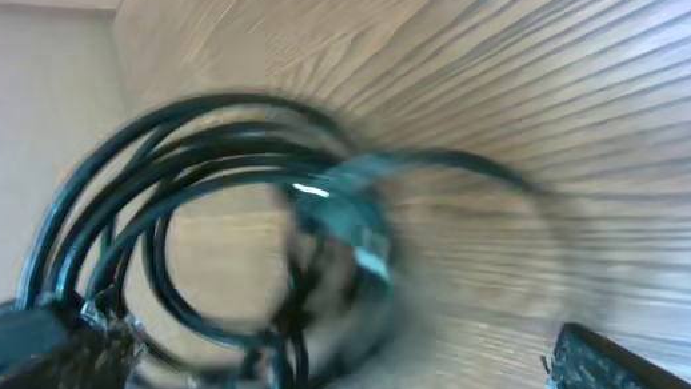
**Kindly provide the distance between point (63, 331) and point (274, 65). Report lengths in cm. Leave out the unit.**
31.7

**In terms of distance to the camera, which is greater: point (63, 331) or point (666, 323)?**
point (666, 323)

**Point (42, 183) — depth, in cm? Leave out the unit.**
72.1

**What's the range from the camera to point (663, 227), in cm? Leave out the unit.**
18.1

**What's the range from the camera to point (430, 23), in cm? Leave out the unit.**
25.0

